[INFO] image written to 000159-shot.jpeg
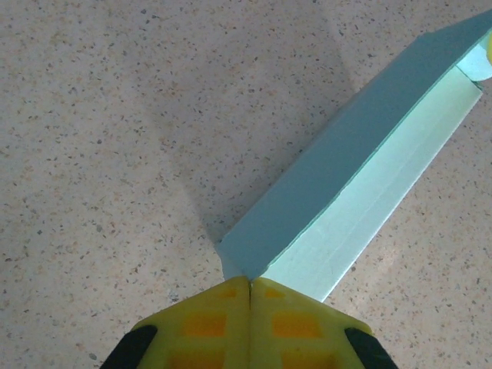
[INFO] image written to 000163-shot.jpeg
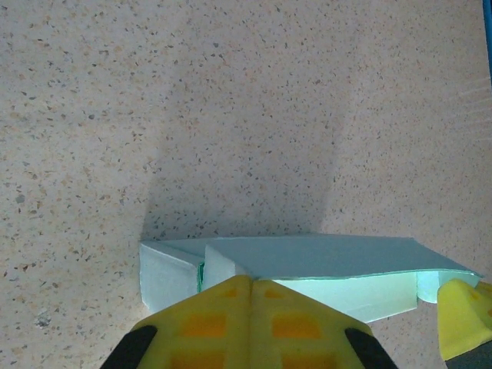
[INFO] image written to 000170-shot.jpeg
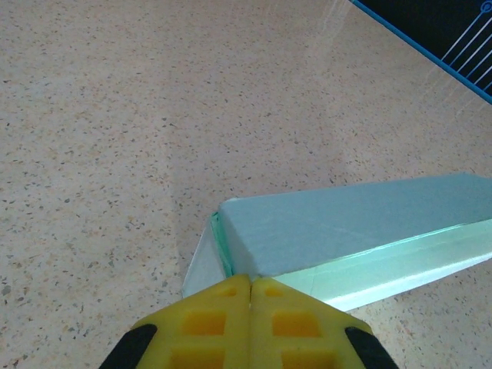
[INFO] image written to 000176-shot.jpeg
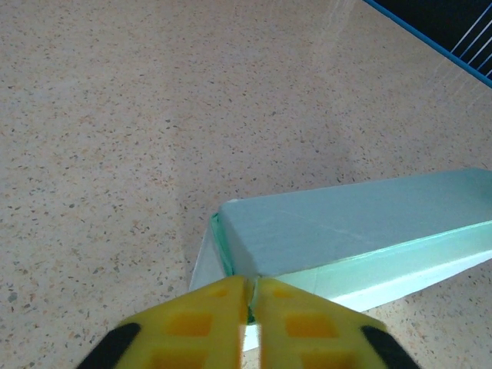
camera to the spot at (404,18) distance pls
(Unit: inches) Estimated at 23.3in.
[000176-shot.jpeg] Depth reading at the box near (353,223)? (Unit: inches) 4.3in.
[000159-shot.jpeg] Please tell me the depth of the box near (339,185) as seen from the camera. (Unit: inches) The box near (339,185) sits about 4.5in away.
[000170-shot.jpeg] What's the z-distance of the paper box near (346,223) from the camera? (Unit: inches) Roughly 4.4in.
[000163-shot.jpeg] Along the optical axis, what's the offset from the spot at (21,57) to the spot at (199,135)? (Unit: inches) 2.1in more distance.
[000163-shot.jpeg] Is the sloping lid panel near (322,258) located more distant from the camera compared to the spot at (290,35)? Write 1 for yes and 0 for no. 0
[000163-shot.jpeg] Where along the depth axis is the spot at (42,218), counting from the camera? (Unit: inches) Around 6.9in.
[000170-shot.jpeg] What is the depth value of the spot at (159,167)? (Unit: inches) The depth is 9.5in.
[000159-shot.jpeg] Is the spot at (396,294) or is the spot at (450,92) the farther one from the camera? The spot at (396,294).
